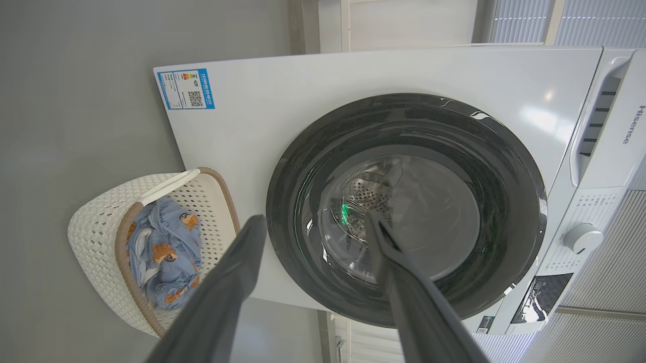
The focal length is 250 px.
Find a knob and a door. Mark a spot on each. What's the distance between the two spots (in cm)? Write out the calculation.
Knob: at (581, 237), depth ≈ 37.1 cm
Door: at (303, 166), depth ≈ 39.8 cm
Offset in the image plane ≈ 44.9 cm
Depth offset = 39.8 - 37.1 = 2.7 cm
Straight-line distance = sqrt(offset in the image plane^2 + depth offset^2) = sqrt(44.9^2 + 2.7^2) = 45.0 cm
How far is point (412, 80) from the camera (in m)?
0.334
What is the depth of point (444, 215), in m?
0.447
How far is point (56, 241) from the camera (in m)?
0.318
